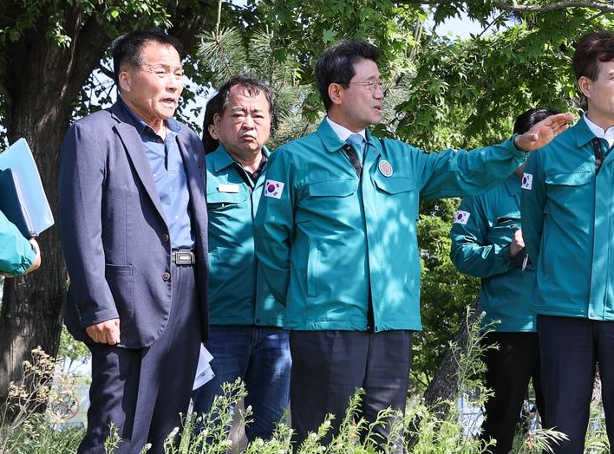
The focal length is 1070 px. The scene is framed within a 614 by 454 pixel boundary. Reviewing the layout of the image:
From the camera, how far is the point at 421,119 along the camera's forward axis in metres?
7.69

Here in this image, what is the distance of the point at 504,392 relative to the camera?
18.0ft

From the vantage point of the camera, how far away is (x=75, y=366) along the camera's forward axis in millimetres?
5194

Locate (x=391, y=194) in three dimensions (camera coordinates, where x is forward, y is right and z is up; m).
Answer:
(4.60, 0.36, 0.14)

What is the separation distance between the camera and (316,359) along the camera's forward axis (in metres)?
4.33

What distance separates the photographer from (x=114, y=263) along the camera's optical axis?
4.10m

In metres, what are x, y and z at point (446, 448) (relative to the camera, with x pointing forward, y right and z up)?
(3.29, 0.43, -0.69)

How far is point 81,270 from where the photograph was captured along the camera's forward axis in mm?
3985

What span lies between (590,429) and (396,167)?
11.2 ft

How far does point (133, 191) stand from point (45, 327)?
7132 mm

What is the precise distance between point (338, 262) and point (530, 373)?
5.55 ft

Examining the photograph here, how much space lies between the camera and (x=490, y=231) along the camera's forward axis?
231 inches

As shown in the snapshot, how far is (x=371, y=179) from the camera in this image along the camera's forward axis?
180 inches

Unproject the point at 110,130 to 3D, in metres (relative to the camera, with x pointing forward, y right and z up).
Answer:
(4.25, -0.76, 0.37)

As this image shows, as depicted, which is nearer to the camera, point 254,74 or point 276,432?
point 276,432

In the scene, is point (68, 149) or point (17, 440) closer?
point (68, 149)

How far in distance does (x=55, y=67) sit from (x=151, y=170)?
7354mm

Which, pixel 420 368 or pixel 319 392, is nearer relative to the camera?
pixel 319 392

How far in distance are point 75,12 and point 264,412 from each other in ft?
23.0

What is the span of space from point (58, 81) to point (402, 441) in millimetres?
8614

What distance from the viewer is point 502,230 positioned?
229 inches

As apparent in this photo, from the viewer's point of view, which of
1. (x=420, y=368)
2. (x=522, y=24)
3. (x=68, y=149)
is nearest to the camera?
(x=68, y=149)

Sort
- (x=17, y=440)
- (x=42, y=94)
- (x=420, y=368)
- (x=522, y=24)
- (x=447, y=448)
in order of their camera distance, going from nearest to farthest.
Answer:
(x=447, y=448) → (x=17, y=440) → (x=522, y=24) → (x=42, y=94) → (x=420, y=368)
